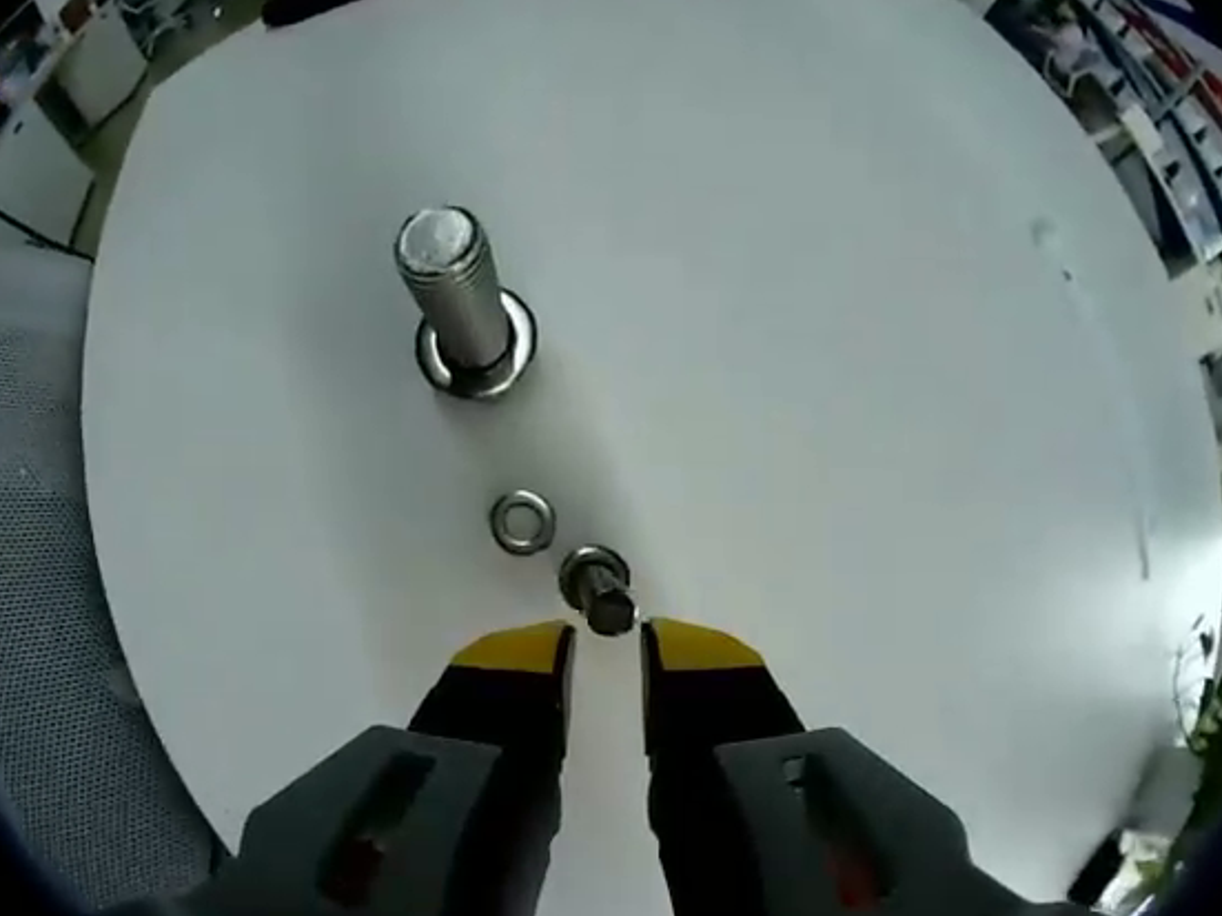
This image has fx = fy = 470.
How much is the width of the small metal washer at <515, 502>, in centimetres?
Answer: 2.0
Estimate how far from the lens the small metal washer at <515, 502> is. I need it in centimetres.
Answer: 13.9
